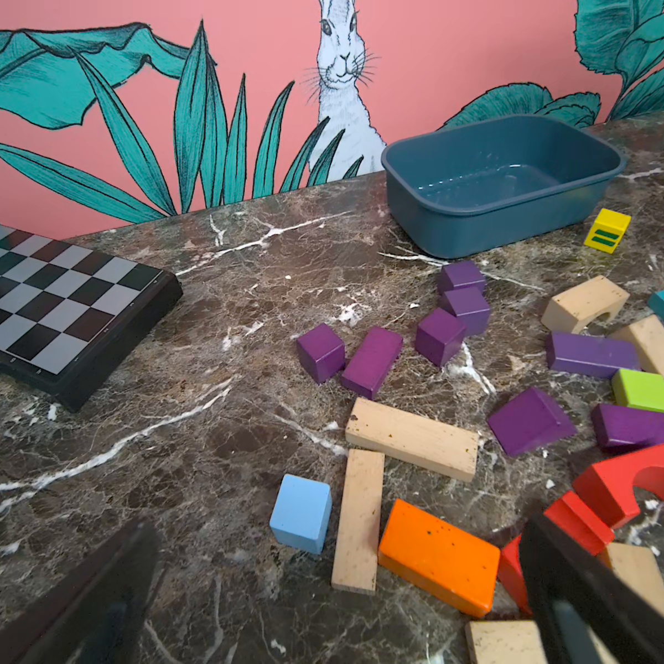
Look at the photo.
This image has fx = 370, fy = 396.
Which way in the image, up or down, should the robot move the tan block at (594, 298) to put it at the light blue cube at (302, 503)?
=> Down.
Which way must the tan block at (594, 298) move to reach the orange block at (428, 551), left or right?
=> Left.
I need the light blue cube at (302, 503) at the tan block at (594, 298). Do I move it left or right in the picture?
=> Right.
Is advancing the gripper 0.053 m too little to take its fingertips up to the light blue cube at (302, 503)? True or false?
=> True.
To reach where the tan block at (594, 298) sits, must the orange block at (428, 551) move closer to the camera or farther from the camera?
=> Farther.
Which direction in the image, down or up, should the orange block at (428, 551) be moved toward the tan block at (594, 298)?
=> Up.
